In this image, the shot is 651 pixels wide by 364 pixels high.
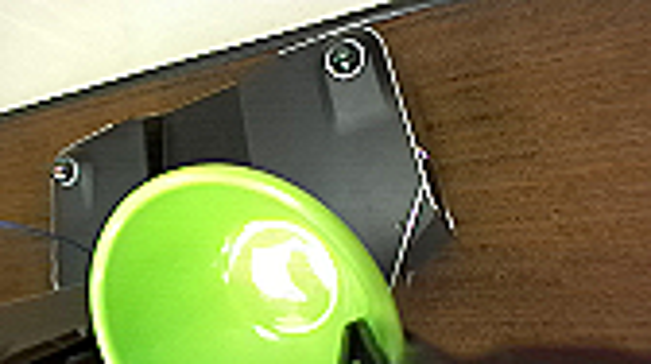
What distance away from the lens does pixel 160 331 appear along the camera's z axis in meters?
0.139

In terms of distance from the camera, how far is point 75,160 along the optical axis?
63.4cm

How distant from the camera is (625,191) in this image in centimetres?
60.2

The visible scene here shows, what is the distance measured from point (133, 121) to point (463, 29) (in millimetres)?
638

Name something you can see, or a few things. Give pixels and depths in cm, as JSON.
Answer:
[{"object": "lime-green bowl", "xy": [242, 273], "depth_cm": 16.8}]

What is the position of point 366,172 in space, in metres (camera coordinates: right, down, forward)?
(0.054, -0.013, 0.453)

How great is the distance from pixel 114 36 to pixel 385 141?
0.892 metres

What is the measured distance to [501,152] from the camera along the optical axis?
652 mm

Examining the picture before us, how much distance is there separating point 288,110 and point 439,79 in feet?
1.133

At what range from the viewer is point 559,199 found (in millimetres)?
628

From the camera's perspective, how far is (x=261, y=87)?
51.8 centimetres

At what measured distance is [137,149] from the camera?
1.952ft

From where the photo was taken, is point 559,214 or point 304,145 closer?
point 304,145

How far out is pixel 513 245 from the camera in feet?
2.120

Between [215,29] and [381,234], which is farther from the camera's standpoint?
[215,29]

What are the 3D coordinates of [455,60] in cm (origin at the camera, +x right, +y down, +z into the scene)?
(25.5, -24.0, 68.4)

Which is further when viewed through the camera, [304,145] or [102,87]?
[102,87]

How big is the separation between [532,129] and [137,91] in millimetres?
947
